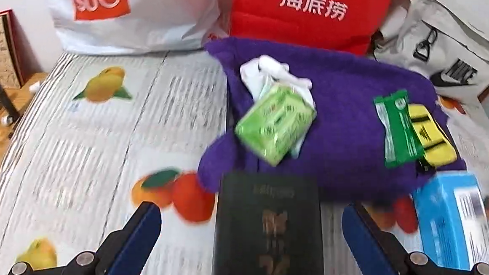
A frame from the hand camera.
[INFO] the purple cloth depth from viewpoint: 30.0 cm
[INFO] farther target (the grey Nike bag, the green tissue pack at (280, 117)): The grey Nike bag
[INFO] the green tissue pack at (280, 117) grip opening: 7.6 cm
